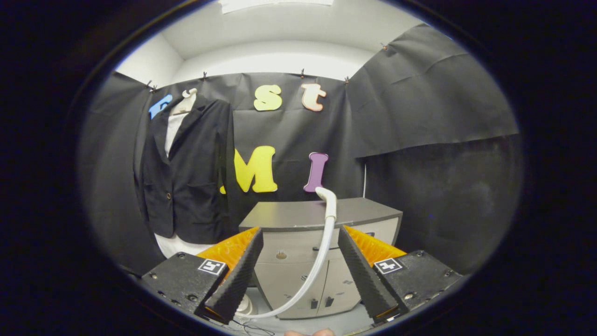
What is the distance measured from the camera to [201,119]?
432mm

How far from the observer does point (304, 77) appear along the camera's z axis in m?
0.938

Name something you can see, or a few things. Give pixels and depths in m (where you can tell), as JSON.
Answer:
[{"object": "white hose", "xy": [312, 275], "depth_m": 0.287}, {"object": "dark jacket", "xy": [186, 173], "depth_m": 0.395}, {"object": "white steamer wand", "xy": [328, 205], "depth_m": 0.468}, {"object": "white shirt", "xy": [174, 126]}]

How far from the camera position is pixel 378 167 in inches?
32.26

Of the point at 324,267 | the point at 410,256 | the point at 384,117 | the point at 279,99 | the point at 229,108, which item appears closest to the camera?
the point at 410,256

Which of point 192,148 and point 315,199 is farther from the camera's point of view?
point 315,199

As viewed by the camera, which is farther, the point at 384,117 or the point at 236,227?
the point at 384,117

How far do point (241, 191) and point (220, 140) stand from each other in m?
0.471

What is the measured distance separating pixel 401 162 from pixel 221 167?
0.790m

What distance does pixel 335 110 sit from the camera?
0.969 meters

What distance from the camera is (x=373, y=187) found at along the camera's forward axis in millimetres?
868

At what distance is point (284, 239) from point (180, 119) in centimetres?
62.2

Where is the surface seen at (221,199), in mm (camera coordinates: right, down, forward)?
(-273, 114, 445)

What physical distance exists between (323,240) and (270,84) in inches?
43.62

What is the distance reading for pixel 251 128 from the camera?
33.99 inches

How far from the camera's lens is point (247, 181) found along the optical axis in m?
0.844

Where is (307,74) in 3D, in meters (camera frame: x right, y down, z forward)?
(0.037, -0.851, 0.939)

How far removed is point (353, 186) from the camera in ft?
3.160
